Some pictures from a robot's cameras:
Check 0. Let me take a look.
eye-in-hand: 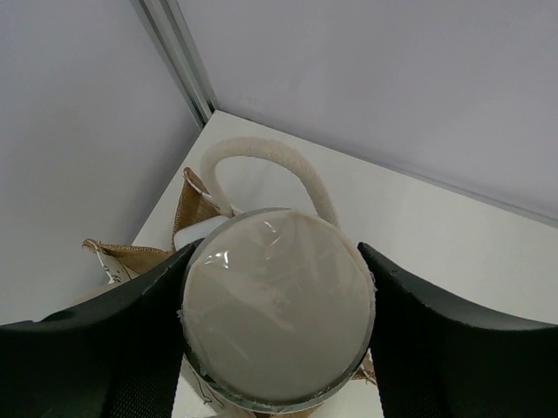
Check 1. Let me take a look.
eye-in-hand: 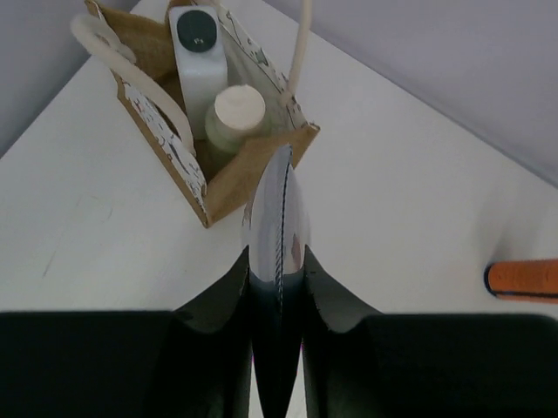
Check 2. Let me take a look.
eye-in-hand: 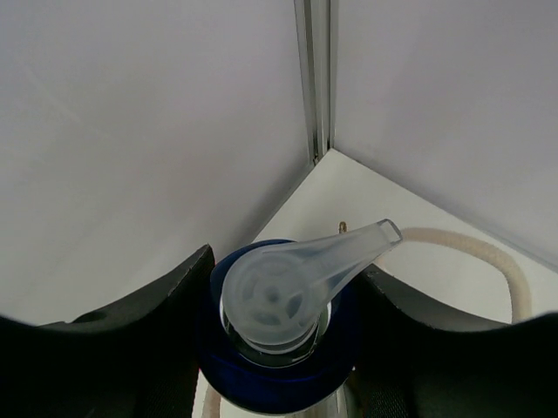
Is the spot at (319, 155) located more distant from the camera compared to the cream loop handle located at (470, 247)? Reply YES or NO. YES
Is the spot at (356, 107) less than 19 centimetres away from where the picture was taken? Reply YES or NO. NO
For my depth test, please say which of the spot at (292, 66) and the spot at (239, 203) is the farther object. The spot at (239, 203), by depth.
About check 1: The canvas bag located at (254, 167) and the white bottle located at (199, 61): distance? I get 11.1 centimetres.
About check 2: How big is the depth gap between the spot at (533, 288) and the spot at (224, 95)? Estimated 9.9 centimetres.
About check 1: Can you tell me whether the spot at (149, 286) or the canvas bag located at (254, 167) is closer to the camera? Closer: the canvas bag located at (254, 167)
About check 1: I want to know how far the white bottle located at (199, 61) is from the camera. Roughly 31.7 centimetres from the viewpoint.
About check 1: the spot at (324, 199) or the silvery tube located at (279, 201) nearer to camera The silvery tube located at (279, 201) is closer to the camera.
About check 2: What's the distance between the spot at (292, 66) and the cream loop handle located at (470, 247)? approx 32.2 centimetres
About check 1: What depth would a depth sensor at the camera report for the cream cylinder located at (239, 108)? 32.5 centimetres from the camera.
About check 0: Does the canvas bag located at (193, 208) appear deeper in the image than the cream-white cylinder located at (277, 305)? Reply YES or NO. YES
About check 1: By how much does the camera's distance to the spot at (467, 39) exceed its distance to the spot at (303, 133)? by 10.3 centimetres
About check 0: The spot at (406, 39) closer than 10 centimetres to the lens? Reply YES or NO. NO
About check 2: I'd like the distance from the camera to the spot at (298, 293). Maybe 8.9 centimetres.
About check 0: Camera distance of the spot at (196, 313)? 9.0 centimetres or so.
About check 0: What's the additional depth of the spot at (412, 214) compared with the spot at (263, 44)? 6.8 centimetres more distance.
